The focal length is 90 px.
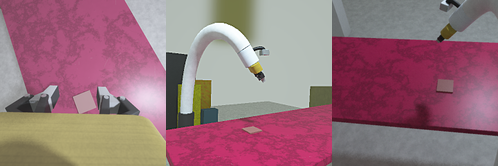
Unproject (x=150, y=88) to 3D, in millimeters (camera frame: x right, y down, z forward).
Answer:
(241, 20, 305)

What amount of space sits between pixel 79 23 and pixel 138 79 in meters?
0.324

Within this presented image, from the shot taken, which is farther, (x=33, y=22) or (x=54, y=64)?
(x=33, y=22)

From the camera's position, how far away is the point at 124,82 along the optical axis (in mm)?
320

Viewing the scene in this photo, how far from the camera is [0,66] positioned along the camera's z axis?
4.541 ft

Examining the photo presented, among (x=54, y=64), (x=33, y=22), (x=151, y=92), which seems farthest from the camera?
(x=33, y=22)

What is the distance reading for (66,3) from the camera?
0.394m

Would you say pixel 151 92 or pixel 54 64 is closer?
pixel 151 92

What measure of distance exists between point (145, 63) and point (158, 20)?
135.2cm

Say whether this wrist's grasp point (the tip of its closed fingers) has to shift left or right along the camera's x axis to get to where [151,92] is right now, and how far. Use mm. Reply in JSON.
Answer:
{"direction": "right", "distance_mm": 249}

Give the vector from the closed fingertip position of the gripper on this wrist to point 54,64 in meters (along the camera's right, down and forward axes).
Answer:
(-0.107, -0.086, 0.260)

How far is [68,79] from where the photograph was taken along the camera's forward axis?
0.352 m

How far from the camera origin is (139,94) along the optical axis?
1.010 ft

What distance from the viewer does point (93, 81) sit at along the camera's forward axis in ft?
1.106

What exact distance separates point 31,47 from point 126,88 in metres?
0.420

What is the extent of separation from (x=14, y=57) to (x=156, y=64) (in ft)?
5.518

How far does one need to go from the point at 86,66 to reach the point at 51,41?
0.602 ft

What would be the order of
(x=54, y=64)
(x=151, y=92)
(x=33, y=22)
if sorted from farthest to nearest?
(x=33, y=22)
(x=54, y=64)
(x=151, y=92)

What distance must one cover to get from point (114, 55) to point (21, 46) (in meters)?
0.398

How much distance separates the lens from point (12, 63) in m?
1.362

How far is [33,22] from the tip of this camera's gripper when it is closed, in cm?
46.1

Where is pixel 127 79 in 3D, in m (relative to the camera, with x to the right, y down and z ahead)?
(0.165, -0.014, 0.320)

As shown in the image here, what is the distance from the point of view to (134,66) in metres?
0.321

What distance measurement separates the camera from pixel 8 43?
1.414m

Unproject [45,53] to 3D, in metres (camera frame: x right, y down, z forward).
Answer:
(-0.157, -0.124, 0.380)
